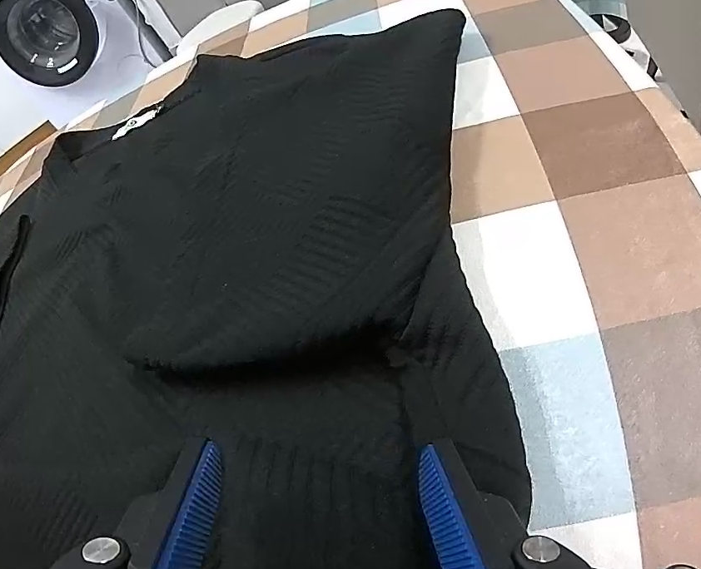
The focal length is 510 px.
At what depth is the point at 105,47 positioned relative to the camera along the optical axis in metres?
1.72

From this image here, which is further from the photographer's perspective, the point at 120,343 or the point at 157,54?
the point at 157,54

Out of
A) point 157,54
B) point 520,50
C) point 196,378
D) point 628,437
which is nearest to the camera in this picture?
point 628,437

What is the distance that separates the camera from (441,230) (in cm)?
21.1

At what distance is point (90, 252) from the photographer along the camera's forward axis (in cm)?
32.6

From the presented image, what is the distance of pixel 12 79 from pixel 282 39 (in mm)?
2052

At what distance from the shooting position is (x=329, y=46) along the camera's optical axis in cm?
35.5

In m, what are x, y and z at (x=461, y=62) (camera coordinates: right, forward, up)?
(0.074, 0.305, 0.145)

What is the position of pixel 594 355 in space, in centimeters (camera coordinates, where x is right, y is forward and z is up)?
(9.0, 17.0, -2.4)

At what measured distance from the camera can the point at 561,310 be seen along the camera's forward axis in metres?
0.18

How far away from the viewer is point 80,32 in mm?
1604

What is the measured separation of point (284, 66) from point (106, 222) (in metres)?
0.18

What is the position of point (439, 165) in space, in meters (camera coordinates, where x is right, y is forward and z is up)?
(0.042, 0.234, 0.056)

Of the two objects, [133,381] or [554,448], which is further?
[133,381]

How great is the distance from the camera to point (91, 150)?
0.43 m

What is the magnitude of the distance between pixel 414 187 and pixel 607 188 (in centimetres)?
9.0

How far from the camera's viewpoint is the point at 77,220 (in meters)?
0.36

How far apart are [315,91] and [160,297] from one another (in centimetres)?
16.6

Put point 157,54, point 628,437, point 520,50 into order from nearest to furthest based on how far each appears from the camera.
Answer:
point 628,437, point 520,50, point 157,54

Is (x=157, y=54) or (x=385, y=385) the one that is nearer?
(x=385, y=385)

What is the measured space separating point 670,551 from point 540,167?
0.580 feet

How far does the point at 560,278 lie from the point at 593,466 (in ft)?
0.25

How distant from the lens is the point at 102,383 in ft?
0.79
